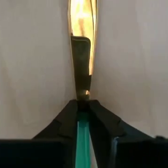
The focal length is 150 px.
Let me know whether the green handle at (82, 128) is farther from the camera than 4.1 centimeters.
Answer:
yes
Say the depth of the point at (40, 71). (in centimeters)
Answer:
I'd estimate 9.7 centimeters.
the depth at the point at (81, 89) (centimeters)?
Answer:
About 9.5 centimeters from the camera.
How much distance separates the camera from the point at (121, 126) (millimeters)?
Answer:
I'd estimate 70 millimeters.
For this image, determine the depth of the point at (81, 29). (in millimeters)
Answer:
It's 87 millimeters away.
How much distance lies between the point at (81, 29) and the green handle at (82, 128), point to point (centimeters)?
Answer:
Straight line: 6.1 centimeters.
